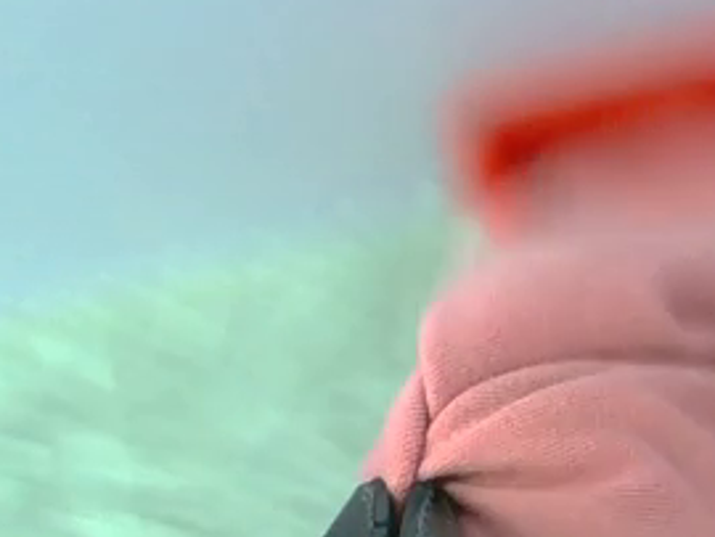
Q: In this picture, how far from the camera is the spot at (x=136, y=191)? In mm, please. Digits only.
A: 572
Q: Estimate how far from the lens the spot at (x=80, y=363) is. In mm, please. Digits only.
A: 639
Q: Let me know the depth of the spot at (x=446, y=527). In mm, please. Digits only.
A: 122
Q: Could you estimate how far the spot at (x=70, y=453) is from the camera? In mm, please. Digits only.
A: 614
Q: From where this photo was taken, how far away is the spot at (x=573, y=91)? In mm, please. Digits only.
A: 524
